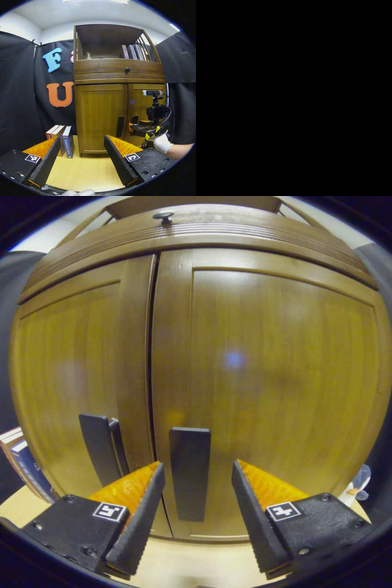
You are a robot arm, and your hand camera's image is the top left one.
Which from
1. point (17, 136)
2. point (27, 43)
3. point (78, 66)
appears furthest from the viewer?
point (27, 43)

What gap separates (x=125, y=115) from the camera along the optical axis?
457 mm

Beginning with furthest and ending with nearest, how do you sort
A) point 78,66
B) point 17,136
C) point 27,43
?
1. point 27,43
2. point 17,136
3. point 78,66

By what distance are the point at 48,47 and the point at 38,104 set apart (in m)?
0.869

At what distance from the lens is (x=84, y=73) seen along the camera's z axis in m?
0.426

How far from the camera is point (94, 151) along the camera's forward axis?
49.6 centimetres

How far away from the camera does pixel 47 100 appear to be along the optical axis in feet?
2.867

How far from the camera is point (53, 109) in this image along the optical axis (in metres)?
0.890

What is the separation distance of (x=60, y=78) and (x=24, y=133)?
31.66 inches

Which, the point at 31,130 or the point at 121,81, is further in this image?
the point at 31,130

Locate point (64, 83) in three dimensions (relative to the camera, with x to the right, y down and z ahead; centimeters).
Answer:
(-36.4, -18.7, 88.3)

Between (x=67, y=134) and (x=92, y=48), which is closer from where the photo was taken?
(x=67, y=134)

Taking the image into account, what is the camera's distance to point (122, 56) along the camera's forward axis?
0.742m

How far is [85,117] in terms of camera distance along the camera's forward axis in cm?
45.5

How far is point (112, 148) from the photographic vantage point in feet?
0.349

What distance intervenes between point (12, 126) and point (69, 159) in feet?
2.015

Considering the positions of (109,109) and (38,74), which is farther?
(38,74)

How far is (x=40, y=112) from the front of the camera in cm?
87.1

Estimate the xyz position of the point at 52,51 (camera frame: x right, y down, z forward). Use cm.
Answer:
(-54.1, -67.2, 83.2)

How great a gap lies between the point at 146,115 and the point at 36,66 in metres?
1.213

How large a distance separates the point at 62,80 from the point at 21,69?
0.494m

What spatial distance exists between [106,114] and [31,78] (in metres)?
0.913

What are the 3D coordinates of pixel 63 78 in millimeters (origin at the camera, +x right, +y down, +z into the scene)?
(-368, -250, 880)
